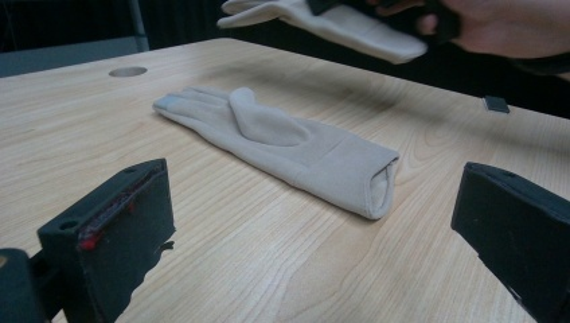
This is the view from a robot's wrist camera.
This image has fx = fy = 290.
### Depth estimate for the spot at <57, 123>, please.
about 0.280 meters

### The spot at <153, 117> vs the spot at <273, 260>: how much deeper into the scene is the first?
about 0.139 meters

### In three-dimensional space, how far apart are the spot at <273, 260> and the spot at <153, 117>?
about 0.212 meters

### In this picture, how far from the camera is the spot at <340, 109>?
about 0.322 meters

### Distance, the spot at <101, 111> to the spot at <340, 109>?
about 0.254 meters

### Of the two, the spot at <295, 245> and the spot at <147, 213>, which one is farther back?
the spot at <295, 245>

### Report the depth value at the spot at <101, 111>.
about 0.304 meters

